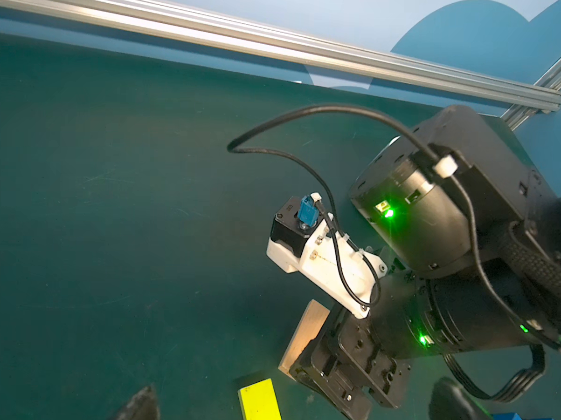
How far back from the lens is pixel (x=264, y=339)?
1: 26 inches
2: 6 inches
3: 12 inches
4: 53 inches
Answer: 3
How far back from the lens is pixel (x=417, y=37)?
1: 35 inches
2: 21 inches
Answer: 2
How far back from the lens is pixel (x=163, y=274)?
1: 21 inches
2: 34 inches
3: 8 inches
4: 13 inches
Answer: 4
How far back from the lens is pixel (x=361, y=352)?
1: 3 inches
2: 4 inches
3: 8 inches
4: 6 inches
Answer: 3
